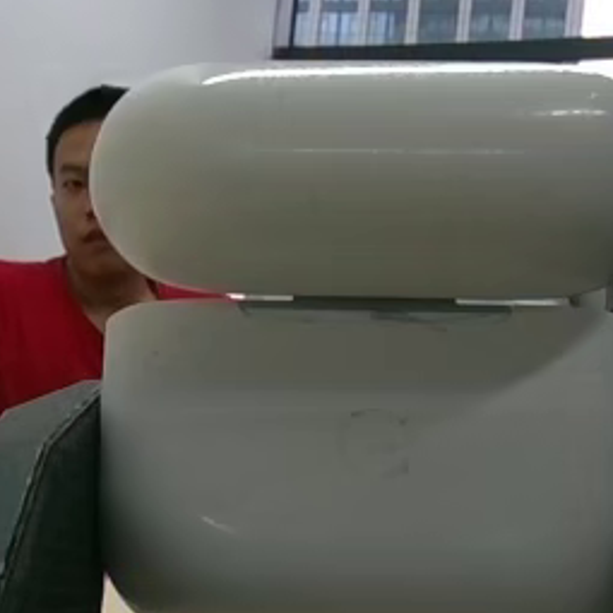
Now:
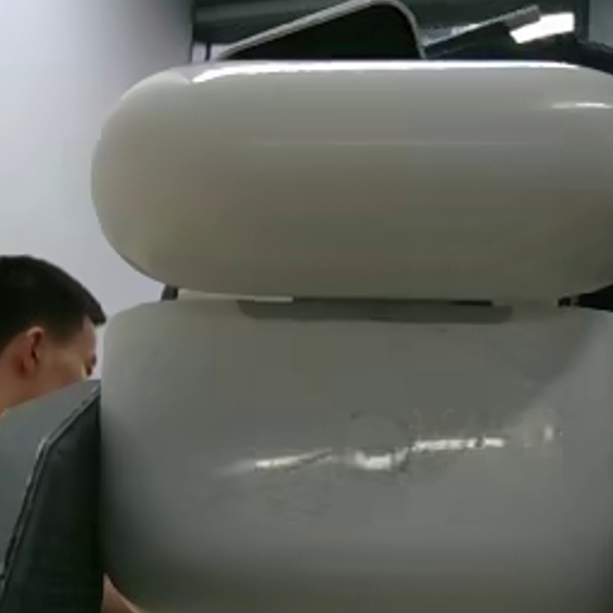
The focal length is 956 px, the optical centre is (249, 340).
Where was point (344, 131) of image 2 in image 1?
moved
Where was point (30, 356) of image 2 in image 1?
hidden
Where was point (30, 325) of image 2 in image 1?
hidden
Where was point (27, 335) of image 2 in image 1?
hidden
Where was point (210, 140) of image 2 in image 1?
moved
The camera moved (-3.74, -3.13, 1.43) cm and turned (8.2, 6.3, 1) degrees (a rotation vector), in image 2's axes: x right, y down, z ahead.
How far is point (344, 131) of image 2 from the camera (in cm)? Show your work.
Match in image 1: it moved, so can't triangulate
Estimated depth: about 8.3 cm
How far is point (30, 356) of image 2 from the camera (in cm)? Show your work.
Match in image 1: hidden, so can't triangulate
Estimated depth: about 122.8 cm
